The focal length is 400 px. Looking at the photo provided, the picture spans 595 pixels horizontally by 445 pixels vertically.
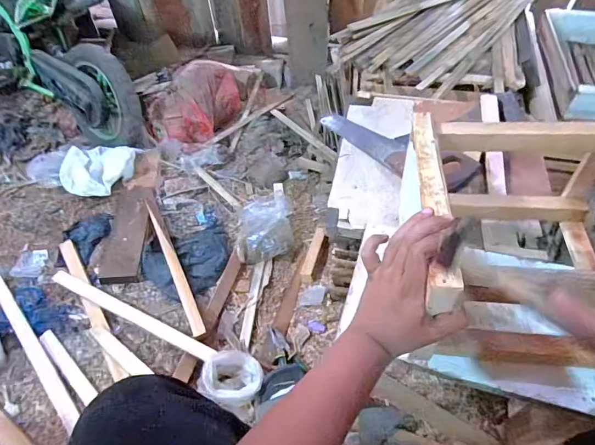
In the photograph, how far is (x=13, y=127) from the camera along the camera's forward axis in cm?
157.1

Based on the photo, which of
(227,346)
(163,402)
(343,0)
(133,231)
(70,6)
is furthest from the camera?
(343,0)

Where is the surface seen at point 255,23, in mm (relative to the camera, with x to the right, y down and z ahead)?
(-168, -797, 1588)

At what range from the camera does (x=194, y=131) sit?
1.435 meters

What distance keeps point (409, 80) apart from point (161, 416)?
2.967 feet

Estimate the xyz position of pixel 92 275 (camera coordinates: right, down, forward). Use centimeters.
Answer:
(-54.7, 14.1, 105.7)

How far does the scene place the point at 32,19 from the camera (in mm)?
1424

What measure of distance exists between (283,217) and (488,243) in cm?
56.9

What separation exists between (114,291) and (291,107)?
0.947 metres

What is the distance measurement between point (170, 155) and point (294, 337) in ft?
2.735

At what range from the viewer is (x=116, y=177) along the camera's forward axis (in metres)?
1.305

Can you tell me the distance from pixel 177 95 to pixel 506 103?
112.0 cm

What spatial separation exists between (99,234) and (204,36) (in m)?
1.011

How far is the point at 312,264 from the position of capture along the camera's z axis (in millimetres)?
1042

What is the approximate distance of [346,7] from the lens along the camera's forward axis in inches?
58.49

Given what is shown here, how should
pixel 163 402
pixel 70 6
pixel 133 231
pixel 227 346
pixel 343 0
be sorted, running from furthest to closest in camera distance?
pixel 343 0, pixel 70 6, pixel 133 231, pixel 227 346, pixel 163 402

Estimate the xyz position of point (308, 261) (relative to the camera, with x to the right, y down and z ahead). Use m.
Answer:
(0.029, 0.105, 1.057)

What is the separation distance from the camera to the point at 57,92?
4.723 ft

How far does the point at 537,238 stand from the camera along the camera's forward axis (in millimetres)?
684

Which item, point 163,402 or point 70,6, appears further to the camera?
point 70,6

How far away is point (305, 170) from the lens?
4.332 feet

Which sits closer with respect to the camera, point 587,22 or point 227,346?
point 227,346
